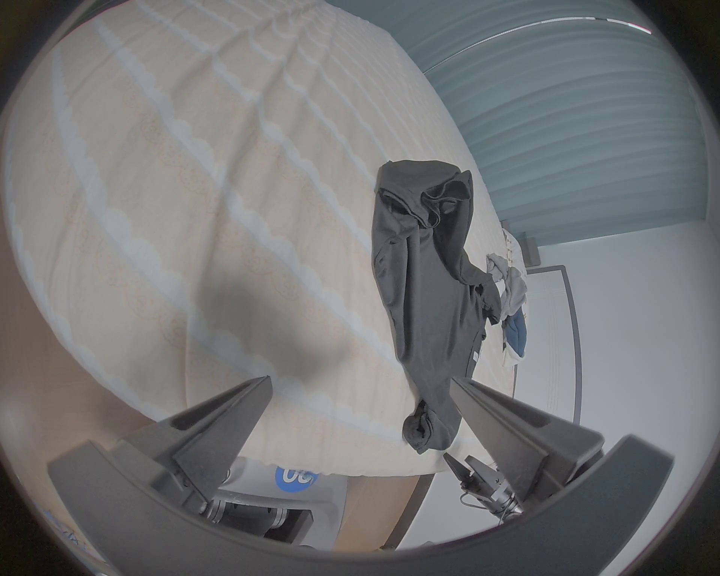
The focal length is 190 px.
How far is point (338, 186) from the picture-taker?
179mm

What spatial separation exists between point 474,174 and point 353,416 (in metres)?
1.09

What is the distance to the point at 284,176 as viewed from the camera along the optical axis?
141 millimetres

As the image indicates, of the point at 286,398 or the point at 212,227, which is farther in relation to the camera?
the point at 286,398

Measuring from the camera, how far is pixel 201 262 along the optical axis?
98mm

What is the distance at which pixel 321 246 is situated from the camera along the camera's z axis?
160 mm

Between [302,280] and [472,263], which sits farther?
[472,263]

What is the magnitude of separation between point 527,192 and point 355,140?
5.574ft

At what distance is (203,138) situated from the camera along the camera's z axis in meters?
0.09

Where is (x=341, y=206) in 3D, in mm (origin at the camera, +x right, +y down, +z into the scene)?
(-16, -79, 180)

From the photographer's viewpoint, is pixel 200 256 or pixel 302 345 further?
pixel 302 345

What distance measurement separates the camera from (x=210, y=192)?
10.2 cm

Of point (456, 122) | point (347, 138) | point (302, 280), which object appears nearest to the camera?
point (302, 280)

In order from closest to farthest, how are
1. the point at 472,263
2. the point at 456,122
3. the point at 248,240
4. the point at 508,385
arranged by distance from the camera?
the point at 248,240
the point at 472,263
the point at 508,385
the point at 456,122

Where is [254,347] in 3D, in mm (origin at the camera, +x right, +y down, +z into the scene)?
(-68, 39, 115)

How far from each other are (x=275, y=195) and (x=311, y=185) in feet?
0.12

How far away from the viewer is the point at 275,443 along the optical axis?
0.11 metres

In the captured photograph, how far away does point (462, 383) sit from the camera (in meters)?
0.08

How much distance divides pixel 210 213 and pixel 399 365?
228 mm

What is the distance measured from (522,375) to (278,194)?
58.35 inches

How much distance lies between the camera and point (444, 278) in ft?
1.03

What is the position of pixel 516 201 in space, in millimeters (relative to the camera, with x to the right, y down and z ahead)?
(1273, -695, 1219)

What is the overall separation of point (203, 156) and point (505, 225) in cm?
200.9
